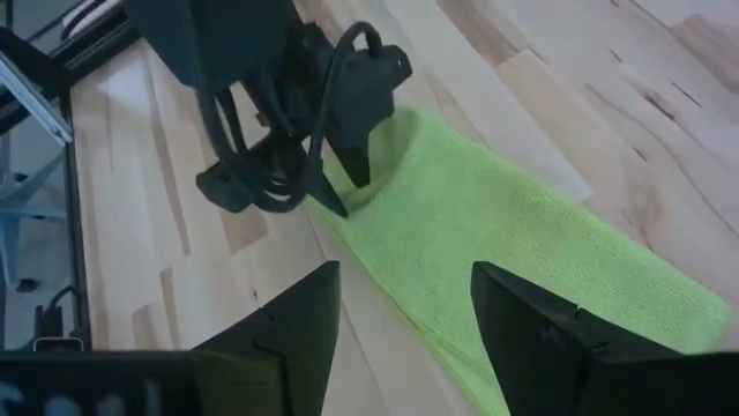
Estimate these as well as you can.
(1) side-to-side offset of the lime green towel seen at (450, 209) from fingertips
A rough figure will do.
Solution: Right 57 millimetres.
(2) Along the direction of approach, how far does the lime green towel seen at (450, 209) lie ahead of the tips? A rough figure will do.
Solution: Around 204 millimetres.
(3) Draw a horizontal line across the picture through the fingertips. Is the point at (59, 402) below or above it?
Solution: Below.
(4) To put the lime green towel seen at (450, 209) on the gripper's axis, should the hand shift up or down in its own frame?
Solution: Down.
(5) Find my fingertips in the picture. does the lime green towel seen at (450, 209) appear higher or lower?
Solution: Higher.
